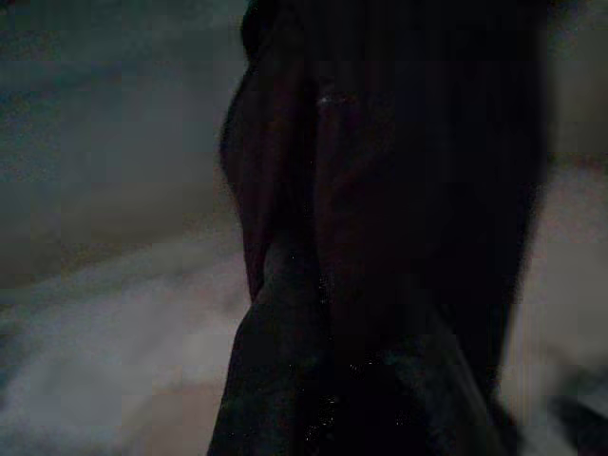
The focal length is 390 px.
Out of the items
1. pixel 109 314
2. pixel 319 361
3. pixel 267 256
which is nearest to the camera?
pixel 319 361

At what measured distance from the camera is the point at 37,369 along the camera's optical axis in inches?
31.76

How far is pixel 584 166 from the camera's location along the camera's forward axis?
0.83 meters

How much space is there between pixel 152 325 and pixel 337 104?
2.771 feet

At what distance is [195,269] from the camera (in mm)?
806

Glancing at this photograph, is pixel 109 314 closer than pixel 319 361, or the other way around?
pixel 319 361

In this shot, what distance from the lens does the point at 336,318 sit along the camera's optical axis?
6.1 centimetres

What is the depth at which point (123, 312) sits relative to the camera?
832 mm

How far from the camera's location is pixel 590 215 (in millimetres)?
789

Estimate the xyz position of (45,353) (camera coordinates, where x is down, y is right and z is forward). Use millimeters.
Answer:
(268, -564, 822)

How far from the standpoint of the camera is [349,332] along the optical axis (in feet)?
0.20

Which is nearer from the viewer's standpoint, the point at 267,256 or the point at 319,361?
the point at 319,361

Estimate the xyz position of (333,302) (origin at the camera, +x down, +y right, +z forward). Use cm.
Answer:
(1.2, 0.4, 6.2)

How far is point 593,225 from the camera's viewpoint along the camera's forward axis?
0.79 metres

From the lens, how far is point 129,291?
84.1cm

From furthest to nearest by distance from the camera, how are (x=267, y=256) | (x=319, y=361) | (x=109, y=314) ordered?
(x=109, y=314) > (x=267, y=256) > (x=319, y=361)

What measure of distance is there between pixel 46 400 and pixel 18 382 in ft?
0.27

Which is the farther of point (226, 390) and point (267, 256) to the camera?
point (267, 256)

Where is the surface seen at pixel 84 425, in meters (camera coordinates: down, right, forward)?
(0.380, -0.433, 0.741)

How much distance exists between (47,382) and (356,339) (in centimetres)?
95.5

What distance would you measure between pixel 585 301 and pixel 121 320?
95.9 cm

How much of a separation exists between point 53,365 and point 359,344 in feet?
3.15
